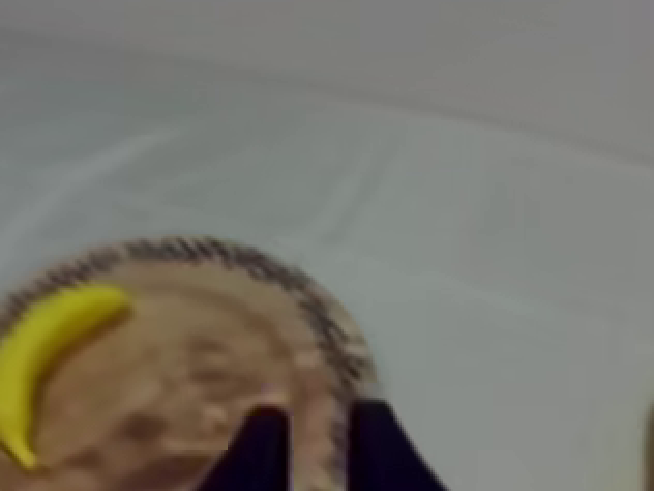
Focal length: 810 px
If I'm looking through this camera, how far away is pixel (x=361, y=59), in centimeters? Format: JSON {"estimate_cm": 73.2}
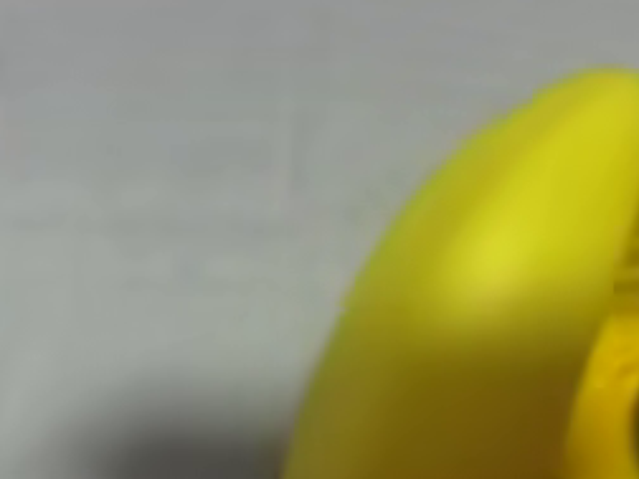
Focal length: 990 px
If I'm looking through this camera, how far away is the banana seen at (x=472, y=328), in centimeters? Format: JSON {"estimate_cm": 10.4}
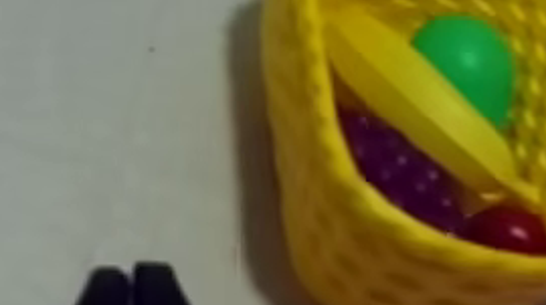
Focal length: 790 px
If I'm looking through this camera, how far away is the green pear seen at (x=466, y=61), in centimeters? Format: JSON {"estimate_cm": 39.3}
